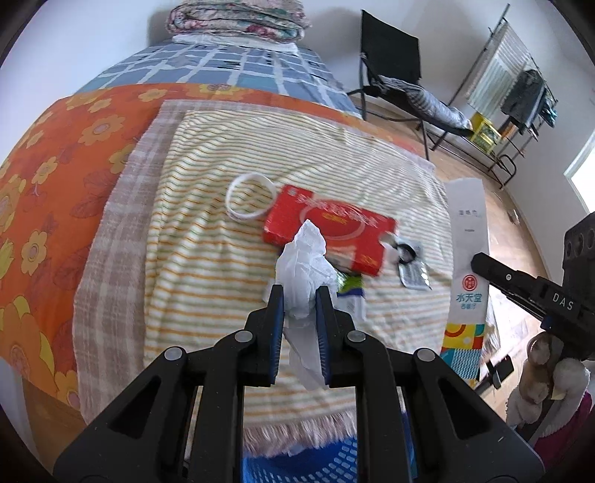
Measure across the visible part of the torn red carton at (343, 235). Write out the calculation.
Real span ≈ 13.6 cm
Opposite edges: (270, 210), (384, 249)
Span in pixels = √((384 - 270)² + (249 - 210)²) = 120 px
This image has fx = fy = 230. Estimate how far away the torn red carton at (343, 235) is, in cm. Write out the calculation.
Distance from the camera = focal length · real span / span in pixels = 230 · 13.6 / 120 = 26.1 cm
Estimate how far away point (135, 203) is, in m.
0.221
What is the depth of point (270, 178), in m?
0.302
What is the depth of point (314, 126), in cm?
41.5
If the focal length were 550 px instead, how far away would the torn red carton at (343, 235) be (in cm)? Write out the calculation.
Distance from the camera = focal length · real span / span in pixels = 550 · 13.6 / 120 = 62.3 cm
